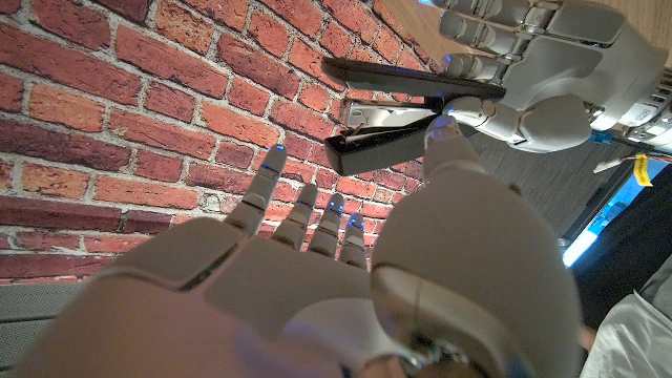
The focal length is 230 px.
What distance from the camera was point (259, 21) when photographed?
0.492 metres

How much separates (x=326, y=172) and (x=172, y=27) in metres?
0.468

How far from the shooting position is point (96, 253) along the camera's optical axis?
0.536 m

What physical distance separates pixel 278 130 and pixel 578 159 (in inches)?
68.02

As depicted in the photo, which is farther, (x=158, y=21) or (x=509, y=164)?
(x=509, y=164)

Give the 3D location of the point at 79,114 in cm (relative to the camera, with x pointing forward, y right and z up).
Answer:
(42.3, -47.1, 13.7)

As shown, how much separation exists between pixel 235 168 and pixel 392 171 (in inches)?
22.03

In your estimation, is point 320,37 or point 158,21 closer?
point 158,21

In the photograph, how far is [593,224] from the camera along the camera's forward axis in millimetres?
1436

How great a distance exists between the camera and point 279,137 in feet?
2.048

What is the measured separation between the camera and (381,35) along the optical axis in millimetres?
640

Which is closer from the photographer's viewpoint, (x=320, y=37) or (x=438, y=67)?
(x=320, y=37)

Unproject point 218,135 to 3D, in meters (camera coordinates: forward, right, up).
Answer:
(0.552, -0.285, 0.133)

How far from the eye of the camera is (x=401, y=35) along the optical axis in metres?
0.669

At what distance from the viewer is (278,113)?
1.952 ft

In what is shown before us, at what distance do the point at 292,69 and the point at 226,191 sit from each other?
33.3 cm

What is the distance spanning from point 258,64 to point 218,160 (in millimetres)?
228

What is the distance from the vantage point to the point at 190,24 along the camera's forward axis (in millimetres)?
443

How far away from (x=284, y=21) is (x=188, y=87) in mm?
242

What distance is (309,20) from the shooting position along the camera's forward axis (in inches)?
21.17

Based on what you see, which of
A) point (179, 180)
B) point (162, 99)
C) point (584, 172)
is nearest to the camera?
point (162, 99)

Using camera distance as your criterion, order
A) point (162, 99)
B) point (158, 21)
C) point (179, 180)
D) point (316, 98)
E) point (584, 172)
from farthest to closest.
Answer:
point (584, 172)
point (316, 98)
point (179, 180)
point (162, 99)
point (158, 21)

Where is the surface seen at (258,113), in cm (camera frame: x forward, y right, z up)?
(57.2, -19.8, 18.8)
